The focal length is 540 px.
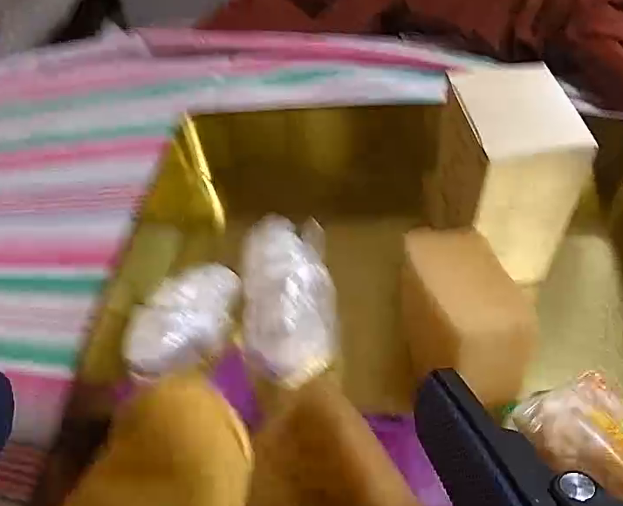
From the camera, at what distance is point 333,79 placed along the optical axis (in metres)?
0.376

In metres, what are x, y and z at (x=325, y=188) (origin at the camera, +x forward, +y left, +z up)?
(0.312, -0.009, 0.037)

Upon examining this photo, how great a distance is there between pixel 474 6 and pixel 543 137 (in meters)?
0.240

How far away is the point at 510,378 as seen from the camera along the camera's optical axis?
0.192 m

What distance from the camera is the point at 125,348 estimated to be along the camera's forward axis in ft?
0.702

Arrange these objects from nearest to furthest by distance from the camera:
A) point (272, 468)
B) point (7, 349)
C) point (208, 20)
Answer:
point (272, 468)
point (7, 349)
point (208, 20)

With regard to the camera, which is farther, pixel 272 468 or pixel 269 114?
pixel 269 114

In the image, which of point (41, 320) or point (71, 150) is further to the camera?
point (71, 150)

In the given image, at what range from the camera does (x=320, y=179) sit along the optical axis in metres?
0.312

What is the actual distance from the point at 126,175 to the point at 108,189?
0.053ft

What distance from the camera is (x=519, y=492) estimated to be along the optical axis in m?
0.083

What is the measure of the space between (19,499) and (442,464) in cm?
20.5

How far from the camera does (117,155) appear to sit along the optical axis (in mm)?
354

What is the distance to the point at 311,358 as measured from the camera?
0.220 metres

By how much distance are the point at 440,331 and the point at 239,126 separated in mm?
166

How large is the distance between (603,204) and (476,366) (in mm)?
173

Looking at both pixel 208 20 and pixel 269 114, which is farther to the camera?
pixel 208 20

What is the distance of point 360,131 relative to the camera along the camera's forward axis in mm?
287

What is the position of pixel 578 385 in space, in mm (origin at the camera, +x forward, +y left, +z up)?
(187, -107, -52)

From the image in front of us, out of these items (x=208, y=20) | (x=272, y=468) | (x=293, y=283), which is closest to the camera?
(x=272, y=468)

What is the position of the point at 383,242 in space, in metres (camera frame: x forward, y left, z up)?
(0.288, -0.039, 0.006)

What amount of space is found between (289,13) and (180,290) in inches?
17.95

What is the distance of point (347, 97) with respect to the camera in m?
0.361
